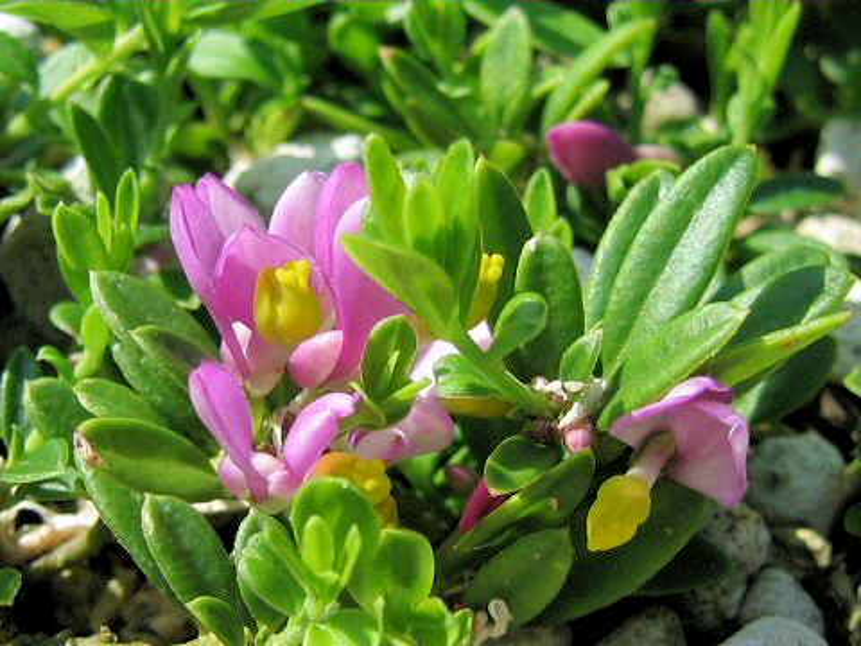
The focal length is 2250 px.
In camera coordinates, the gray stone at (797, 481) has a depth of 226 mm.
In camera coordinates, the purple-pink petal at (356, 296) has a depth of 191 mm.
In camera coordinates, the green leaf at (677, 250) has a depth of 200 mm.
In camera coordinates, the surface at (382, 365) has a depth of 186 mm.
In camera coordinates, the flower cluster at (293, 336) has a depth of 191 mm.
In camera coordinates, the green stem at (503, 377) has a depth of 188 mm.
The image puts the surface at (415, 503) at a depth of 213 mm.
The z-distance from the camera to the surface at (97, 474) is 194 mm.
